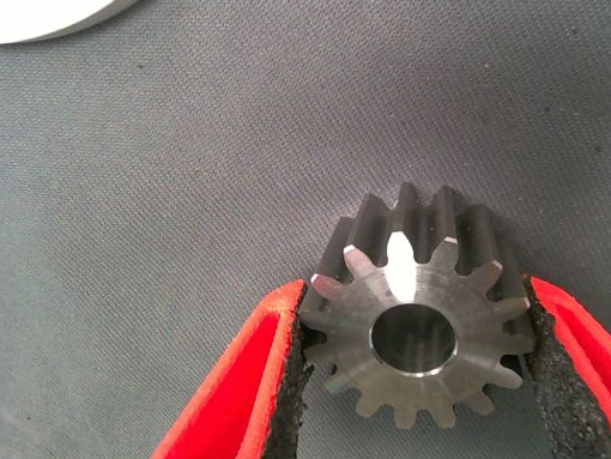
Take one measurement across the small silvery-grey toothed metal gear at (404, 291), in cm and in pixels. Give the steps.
True size ≈ 4.6 cm
Edges: (372, 195), (449, 426)
Size in the image = √((449 - 372)² + (426 - 195)²) = 243 px
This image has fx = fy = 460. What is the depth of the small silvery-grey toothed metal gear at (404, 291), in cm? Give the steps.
Depth = focal length · true size / size in the image = 460 · 4.6 / 243 = 8.7 cm
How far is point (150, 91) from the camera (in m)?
0.096
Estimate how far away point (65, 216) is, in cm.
10.9
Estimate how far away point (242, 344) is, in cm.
7.7
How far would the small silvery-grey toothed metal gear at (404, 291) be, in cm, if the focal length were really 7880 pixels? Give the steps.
Depth = focal length · true size / size in the image = 7880 · 4.6 / 243 = 149.2 cm
